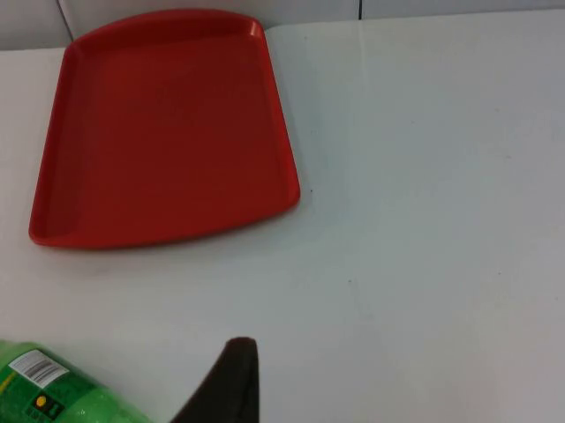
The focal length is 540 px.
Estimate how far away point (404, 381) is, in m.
0.398
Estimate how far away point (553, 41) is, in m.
0.659
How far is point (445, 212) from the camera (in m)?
0.498
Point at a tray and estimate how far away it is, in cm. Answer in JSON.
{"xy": [160, 123], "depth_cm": 60.7}
